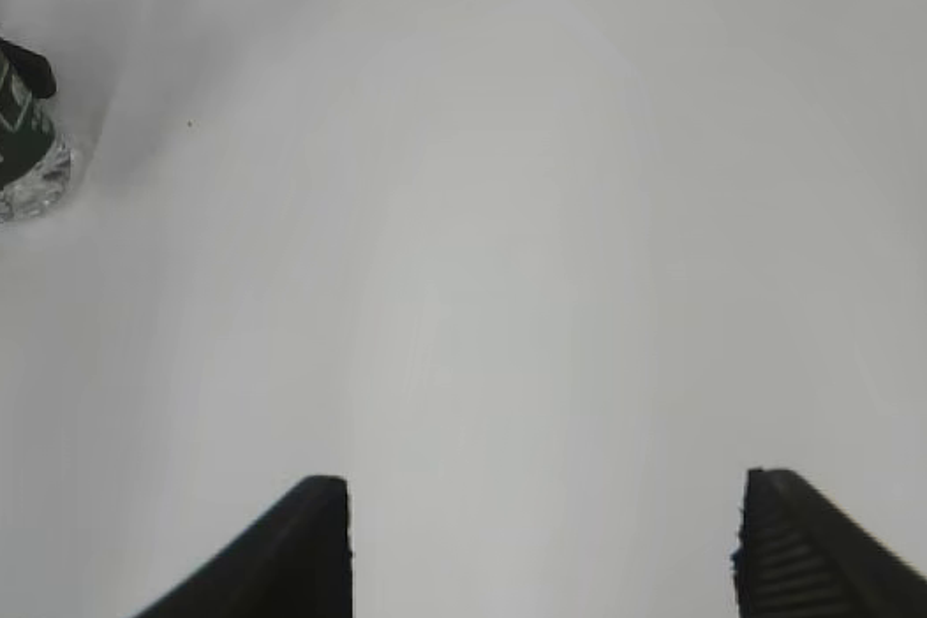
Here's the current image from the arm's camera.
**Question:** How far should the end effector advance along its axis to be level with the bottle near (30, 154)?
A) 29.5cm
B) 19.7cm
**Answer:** A) 29.5cm

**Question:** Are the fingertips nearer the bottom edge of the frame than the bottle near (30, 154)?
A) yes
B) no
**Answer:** A) yes

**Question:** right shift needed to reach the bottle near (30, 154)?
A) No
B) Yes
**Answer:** A) No

